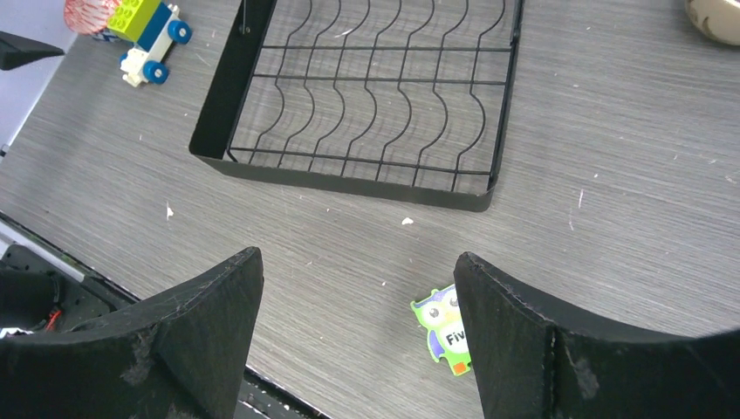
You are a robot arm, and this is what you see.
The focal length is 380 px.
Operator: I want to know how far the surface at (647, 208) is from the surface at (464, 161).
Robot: approximately 0.156 metres
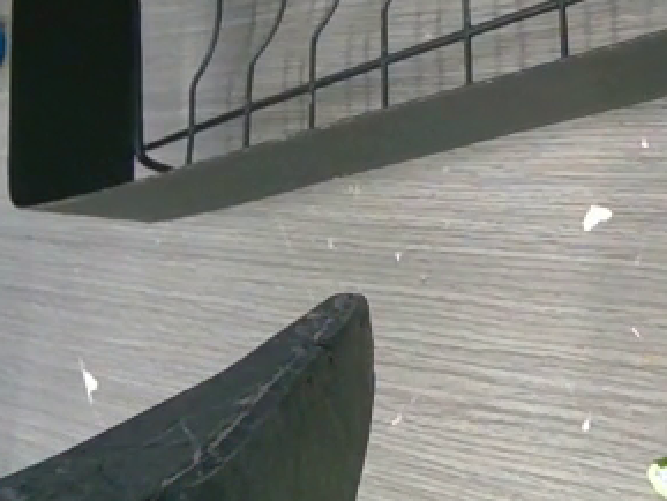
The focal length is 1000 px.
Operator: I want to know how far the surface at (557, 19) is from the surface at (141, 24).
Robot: approximately 0.235 metres
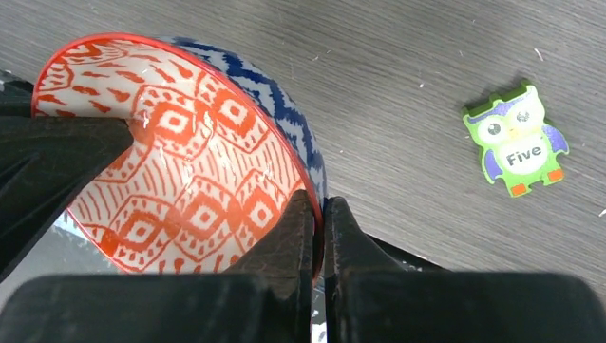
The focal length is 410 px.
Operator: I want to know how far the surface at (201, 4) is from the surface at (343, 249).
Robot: approximately 0.266 metres
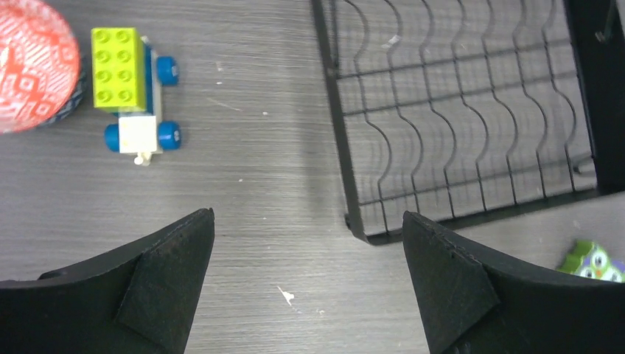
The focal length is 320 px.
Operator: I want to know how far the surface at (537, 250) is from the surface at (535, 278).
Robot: approximately 0.359 metres
